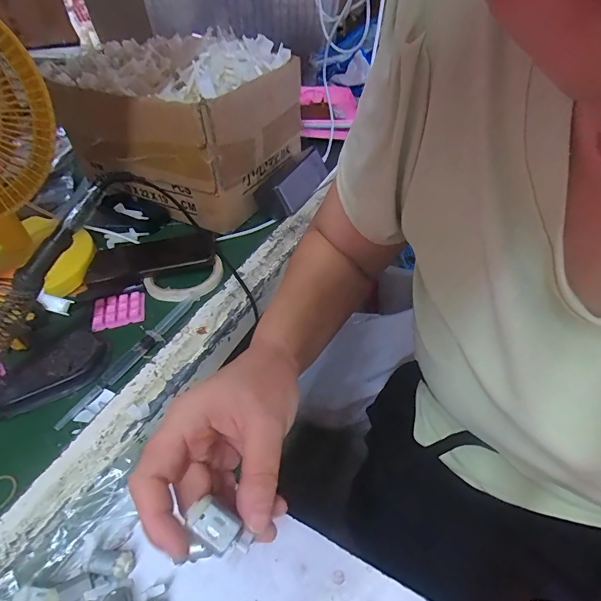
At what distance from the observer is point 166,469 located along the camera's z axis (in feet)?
0.667

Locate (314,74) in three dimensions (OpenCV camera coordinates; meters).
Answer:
(0.032, -0.525, 0.921)

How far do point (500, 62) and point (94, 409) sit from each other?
421mm

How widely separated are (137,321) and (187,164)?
0.216 m

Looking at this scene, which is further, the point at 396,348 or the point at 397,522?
the point at 396,348

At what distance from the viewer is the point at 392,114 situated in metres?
0.246

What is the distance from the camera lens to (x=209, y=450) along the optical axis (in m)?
0.233

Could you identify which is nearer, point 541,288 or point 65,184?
point 541,288

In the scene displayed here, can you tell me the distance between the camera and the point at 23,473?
13.59 inches

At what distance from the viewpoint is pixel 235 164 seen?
1.730 ft

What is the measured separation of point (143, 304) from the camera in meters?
0.484

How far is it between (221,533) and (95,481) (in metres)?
0.186

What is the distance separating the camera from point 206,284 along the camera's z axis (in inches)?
19.60

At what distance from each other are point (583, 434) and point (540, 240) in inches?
4.08

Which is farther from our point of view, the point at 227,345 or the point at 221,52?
the point at 221,52

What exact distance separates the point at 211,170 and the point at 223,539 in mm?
428

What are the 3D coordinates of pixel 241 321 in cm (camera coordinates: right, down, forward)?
(-7.0, 2.5, 46.7)

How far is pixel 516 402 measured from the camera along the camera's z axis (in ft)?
0.740

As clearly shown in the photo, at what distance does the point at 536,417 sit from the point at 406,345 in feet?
1.725

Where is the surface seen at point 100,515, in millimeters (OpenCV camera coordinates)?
(-157, 169, 311)

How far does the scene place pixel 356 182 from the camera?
1.004 feet

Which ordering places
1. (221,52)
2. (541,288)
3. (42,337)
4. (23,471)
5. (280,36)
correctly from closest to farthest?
(541,288), (23,471), (42,337), (221,52), (280,36)

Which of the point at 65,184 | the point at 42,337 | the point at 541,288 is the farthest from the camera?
the point at 65,184
